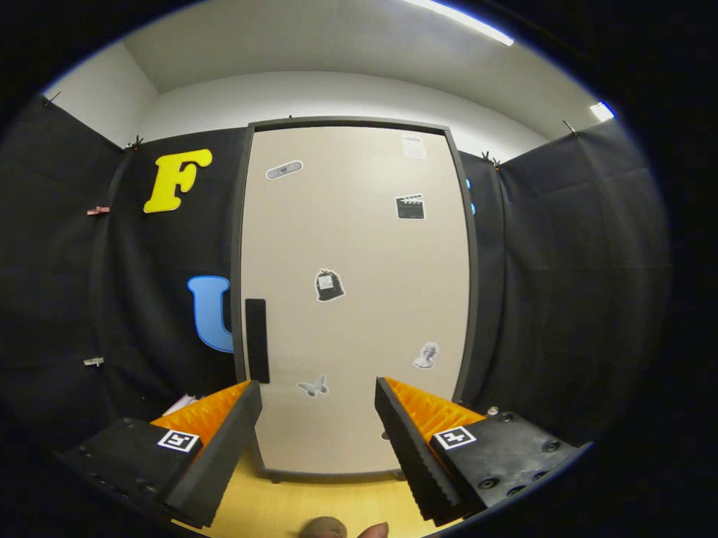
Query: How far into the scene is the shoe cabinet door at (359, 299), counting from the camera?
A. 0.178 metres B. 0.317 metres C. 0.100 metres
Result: B
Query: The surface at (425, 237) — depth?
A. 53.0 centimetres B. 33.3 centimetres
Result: B
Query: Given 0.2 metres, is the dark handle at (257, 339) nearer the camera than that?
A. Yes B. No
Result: B
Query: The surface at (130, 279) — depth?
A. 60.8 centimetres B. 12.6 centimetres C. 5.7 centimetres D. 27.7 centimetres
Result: A
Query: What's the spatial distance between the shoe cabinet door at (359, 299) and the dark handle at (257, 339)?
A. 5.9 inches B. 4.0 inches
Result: A
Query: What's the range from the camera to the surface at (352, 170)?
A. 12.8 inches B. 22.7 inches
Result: A
